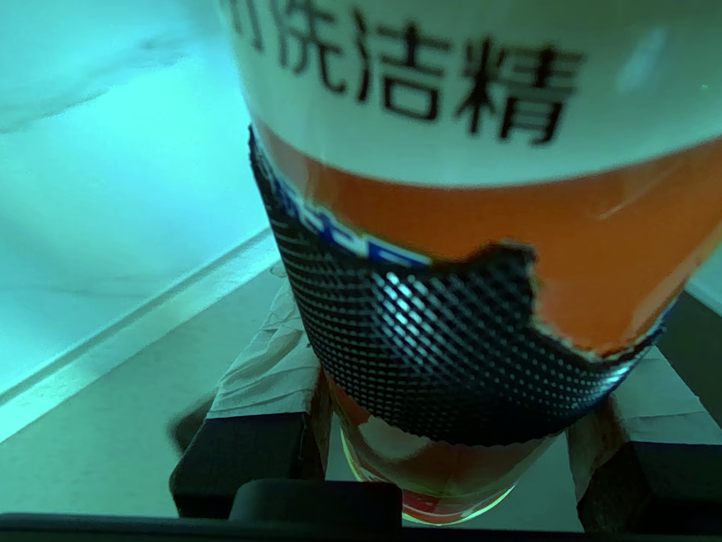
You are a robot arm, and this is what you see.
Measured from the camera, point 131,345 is 51.3 centimeters away.
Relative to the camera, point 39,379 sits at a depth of 46.7 centimeters.
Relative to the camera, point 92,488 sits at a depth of 46.2 centimeters.
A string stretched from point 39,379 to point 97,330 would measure 6.4 centimeters.
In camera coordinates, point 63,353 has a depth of 46.8 centimeters.
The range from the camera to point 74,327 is 46.2 centimeters.
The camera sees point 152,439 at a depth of 48.1 centimeters.
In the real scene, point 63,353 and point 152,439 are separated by 11.5 centimeters, point to point.
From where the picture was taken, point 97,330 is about 47.8 centimeters away.
